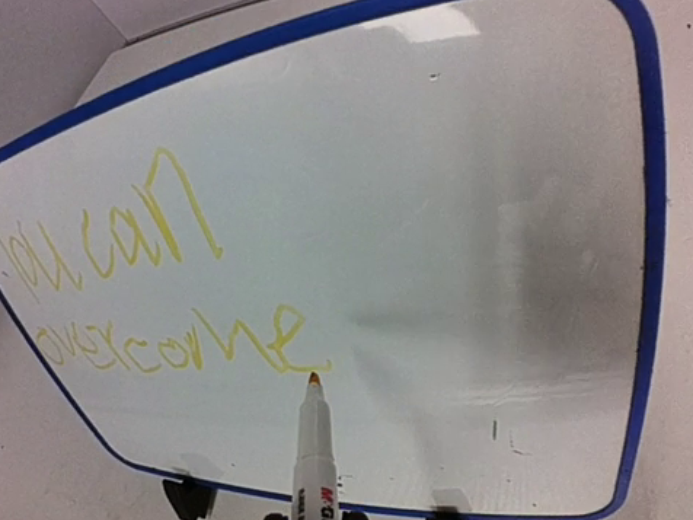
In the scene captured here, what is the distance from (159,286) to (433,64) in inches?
5.15

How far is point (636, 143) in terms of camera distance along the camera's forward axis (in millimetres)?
107

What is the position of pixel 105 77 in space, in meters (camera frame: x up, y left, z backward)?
(0.300, 0.388, -0.715)

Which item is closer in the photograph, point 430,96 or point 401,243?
point 430,96

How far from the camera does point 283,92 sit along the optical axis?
12.8 centimetres

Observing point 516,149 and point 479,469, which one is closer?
point 516,149

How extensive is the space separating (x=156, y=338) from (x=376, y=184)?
0.411 ft

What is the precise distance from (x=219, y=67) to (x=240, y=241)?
2.23 inches

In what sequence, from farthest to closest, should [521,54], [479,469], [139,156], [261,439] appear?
[261,439] > [479,469] > [139,156] > [521,54]

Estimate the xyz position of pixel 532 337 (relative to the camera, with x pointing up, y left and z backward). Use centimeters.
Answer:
(-2.3, -5.7, -14.6)

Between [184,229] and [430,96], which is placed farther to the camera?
[184,229]

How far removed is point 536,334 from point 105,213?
15.6 cm

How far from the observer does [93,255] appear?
0.188 m

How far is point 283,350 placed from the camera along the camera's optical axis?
0.597ft

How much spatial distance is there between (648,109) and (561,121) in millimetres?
23

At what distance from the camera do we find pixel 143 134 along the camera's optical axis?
0.488 ft

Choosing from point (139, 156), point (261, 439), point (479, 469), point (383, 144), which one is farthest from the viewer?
point (261, 439)

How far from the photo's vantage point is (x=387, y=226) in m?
0.141

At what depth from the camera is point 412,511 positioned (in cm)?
21.5

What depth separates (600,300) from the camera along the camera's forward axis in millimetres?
133

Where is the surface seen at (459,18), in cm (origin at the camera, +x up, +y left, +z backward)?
(5.6, -2.6, -10.5)

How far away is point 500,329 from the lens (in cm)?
14.9

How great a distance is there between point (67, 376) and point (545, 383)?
24.9 centimetres
